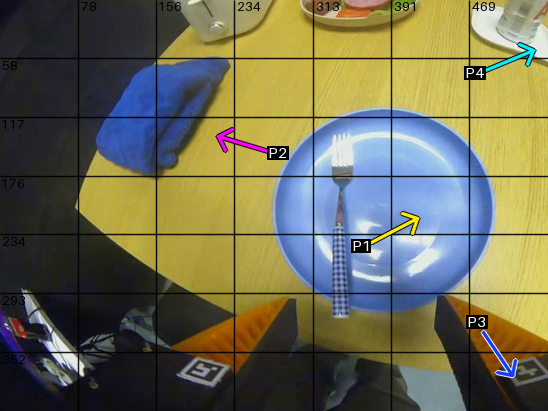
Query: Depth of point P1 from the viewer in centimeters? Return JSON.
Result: {"result_cm": 24.6}
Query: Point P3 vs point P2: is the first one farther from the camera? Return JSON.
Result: {"result": false}
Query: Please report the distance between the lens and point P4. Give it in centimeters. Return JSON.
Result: {"result_cm": 22.1}
